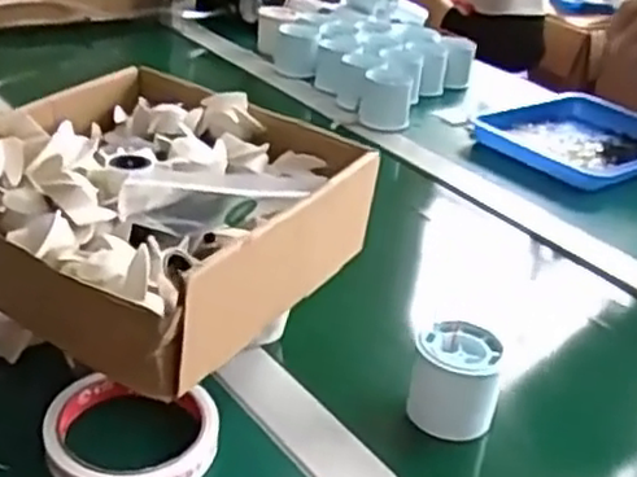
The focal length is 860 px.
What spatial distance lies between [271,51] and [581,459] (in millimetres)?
627

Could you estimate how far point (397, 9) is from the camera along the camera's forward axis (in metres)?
1.172

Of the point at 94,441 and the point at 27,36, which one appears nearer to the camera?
the point at 94,441

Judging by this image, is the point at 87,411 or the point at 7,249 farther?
the point at 87,411

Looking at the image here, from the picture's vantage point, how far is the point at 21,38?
1133mm

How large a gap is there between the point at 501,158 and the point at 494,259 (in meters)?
0.713

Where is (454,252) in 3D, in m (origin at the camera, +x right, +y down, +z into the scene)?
(0.251, 0.025, 1.586)

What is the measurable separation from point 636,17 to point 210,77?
1.978 ft

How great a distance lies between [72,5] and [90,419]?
29.49 inches

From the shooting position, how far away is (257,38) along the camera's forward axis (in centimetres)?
114.0

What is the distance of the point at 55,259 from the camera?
411mm

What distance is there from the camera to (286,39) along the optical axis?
104.8cm

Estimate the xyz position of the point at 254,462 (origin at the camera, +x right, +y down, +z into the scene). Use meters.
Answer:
(-0.034, 0.119, 0.455)

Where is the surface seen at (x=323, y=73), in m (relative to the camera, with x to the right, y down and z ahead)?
(0.006, -0.197, 1.019)

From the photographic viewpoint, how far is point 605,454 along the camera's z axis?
1.023 meters

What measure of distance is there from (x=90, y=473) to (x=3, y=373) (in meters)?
0.111

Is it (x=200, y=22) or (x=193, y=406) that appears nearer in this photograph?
(x=193, y=406)

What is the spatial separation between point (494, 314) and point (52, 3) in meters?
0.925

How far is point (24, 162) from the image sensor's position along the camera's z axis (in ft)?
1.492

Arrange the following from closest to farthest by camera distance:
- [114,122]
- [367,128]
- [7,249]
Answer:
1. [7,249]
2. [114,122]
3. [367,128]

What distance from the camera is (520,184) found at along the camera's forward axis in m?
0.826

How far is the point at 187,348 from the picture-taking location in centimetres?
39.3

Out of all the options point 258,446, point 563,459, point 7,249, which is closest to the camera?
point 7,249
